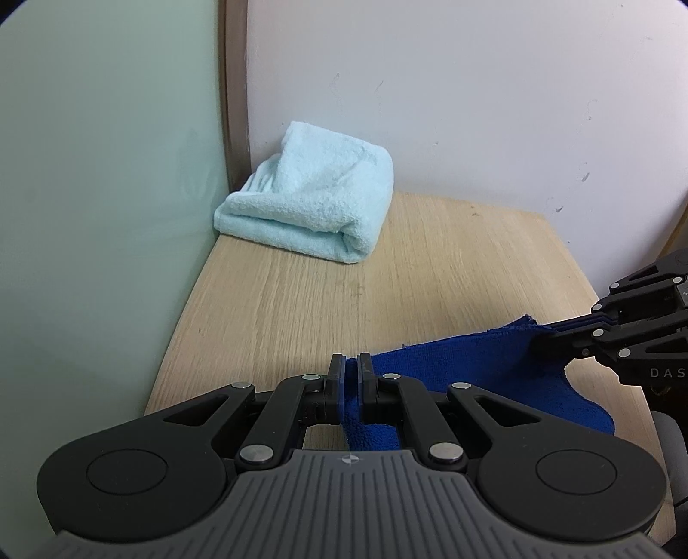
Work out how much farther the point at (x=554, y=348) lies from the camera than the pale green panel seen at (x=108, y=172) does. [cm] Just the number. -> 4.1
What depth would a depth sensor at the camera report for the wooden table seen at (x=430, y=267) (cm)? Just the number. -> 28.8
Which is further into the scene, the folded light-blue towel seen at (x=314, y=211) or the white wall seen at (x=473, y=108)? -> white wall
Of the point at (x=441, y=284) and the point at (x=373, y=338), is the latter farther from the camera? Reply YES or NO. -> NO.
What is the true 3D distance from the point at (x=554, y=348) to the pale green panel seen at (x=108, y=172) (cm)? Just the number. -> 27.6
